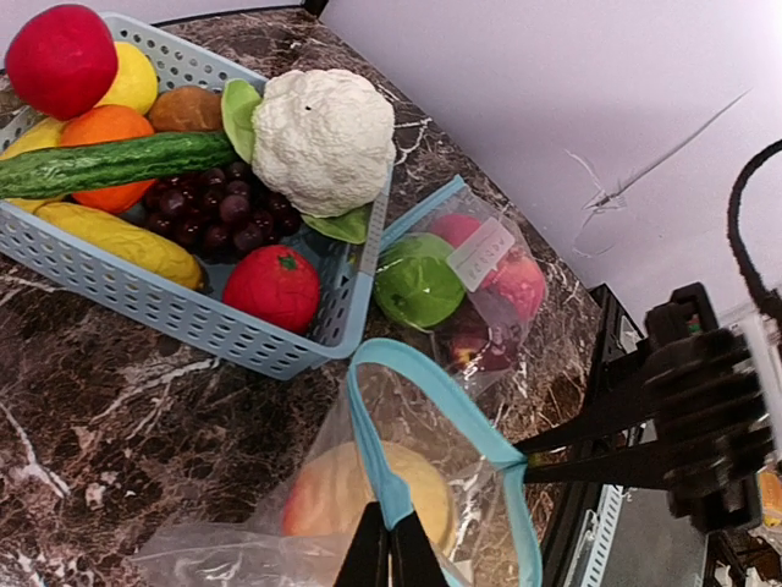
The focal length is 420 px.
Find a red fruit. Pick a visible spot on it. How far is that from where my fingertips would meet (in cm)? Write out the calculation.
Where the fingertips would meet: pixel (390, 517), depth ~ 9.2 cm
Red fruit: pixel (273, 286), depth ~ 24.5 cm
Ahead = object depth - fingertip depth = 24.5 - 9.2 = 15.3 cm
Right of the fingertips ~ -6.7 cm
Down from the fingertips ~ -5.9 cm
Distance = sqrt(ahead**2 + right**2 + down**2) = sqrt(15.3**2 + (-6.7)**2 + (-5.9)**2) = 17.7 cm
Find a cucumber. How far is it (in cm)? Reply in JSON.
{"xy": [42, 174], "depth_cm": 15.9}
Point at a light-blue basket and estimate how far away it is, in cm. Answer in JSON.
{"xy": [191, 317], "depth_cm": 22.6}
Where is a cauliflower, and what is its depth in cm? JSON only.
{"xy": [324, 152], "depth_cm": 25.9}
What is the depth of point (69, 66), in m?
0.171
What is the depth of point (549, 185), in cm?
63.5
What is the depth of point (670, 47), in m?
0.415
